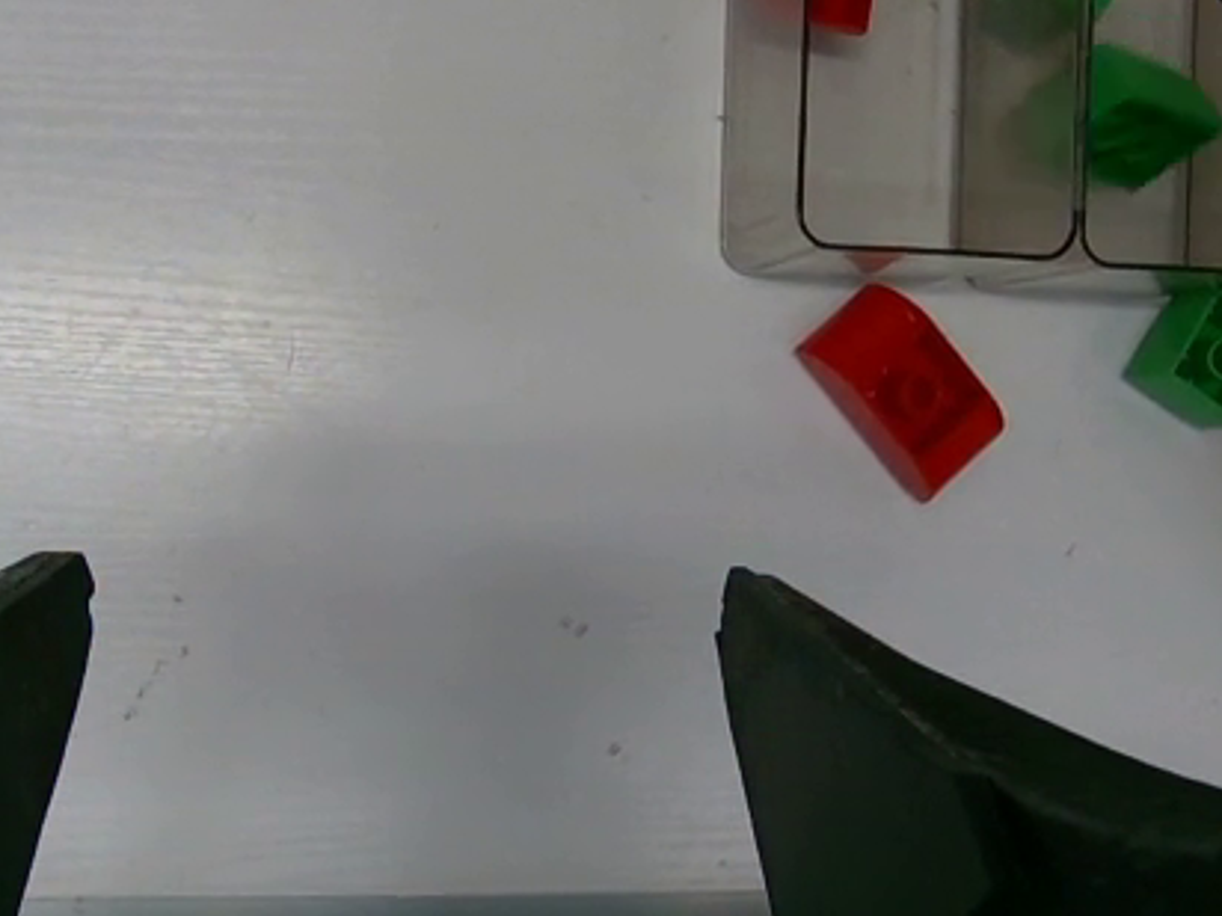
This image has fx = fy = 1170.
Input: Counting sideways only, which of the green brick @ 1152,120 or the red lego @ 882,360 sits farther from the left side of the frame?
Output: The green brick
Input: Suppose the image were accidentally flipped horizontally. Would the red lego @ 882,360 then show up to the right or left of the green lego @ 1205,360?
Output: Right
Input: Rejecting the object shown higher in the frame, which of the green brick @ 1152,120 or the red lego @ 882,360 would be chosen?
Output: The red lego
